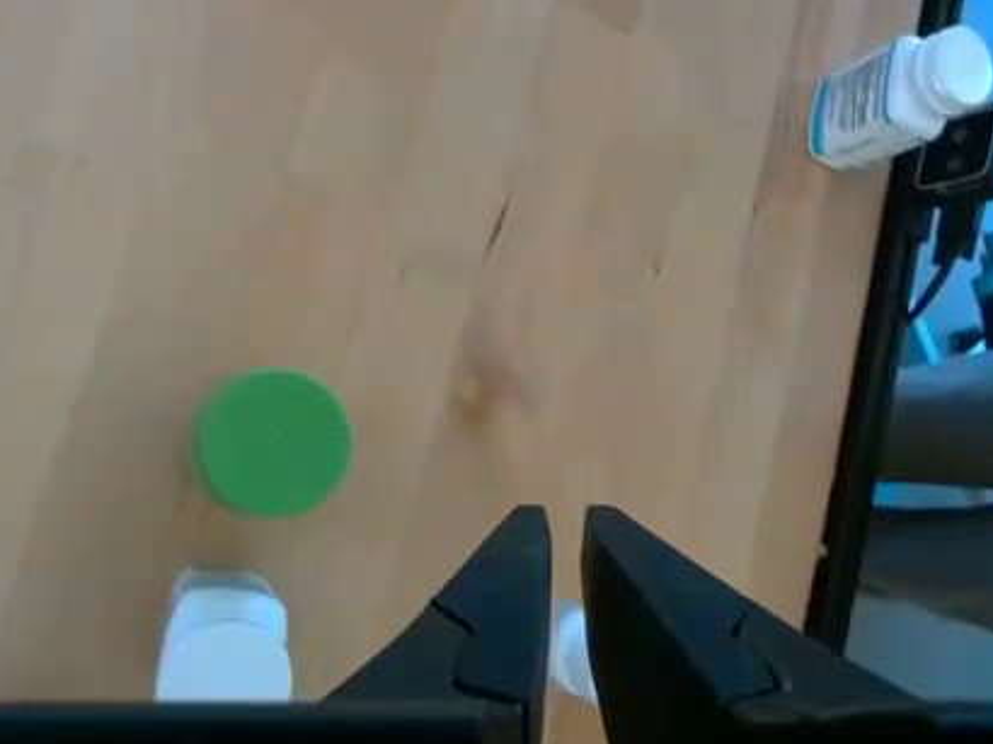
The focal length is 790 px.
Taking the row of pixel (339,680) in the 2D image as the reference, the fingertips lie above it.
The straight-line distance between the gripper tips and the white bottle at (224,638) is 166 mm.
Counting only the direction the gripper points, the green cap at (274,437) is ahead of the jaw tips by 119 mm.
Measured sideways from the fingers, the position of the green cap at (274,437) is 74 mm left.
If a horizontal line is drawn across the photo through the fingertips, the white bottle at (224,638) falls below it.
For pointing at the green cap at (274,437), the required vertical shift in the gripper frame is down.
